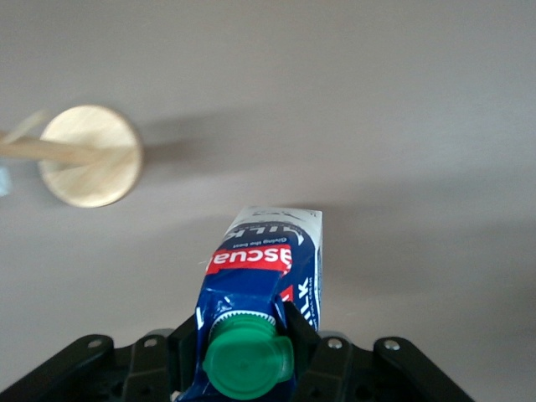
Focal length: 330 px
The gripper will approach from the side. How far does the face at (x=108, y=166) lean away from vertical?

roughly 88 deg

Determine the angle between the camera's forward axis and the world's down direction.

roughly 4 deg

